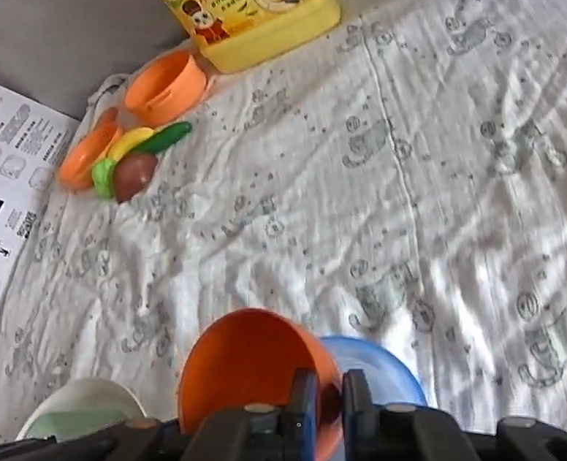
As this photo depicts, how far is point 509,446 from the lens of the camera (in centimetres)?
7.8

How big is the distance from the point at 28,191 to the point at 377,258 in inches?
21.91

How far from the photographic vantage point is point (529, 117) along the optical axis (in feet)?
1.03

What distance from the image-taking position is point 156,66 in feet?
1.97

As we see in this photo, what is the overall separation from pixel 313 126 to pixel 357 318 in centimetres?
18.2

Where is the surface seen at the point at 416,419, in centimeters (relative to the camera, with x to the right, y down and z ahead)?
(2.4, 3.5, 9.5)

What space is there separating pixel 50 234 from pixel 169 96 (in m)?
0.20

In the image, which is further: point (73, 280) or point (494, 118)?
point (73, 280)

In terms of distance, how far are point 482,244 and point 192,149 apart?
29.7cm

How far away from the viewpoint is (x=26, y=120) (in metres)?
0.76

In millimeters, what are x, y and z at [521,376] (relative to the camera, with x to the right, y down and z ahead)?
(109, 67, 227)

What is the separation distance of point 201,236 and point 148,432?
12.92 inches

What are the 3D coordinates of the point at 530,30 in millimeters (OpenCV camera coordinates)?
(183, -154, 361)

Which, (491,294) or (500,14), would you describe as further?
(500,14)

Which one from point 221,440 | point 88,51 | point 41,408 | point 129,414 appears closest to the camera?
point 221,440

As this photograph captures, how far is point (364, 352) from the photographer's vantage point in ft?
0.76

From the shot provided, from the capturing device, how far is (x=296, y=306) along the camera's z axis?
0.32m

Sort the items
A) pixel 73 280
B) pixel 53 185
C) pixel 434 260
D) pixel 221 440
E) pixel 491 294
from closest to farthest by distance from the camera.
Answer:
1. pixel 221 440
2. pixel 491 294
3. pixel 434 260
4. pixel 73 280
5. pixel 53 185

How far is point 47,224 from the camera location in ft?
1.92

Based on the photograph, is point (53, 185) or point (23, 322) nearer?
point (23, 322)

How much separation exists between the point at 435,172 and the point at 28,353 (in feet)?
1.30

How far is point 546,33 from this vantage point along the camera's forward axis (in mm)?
349

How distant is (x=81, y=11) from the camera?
2.216 ft
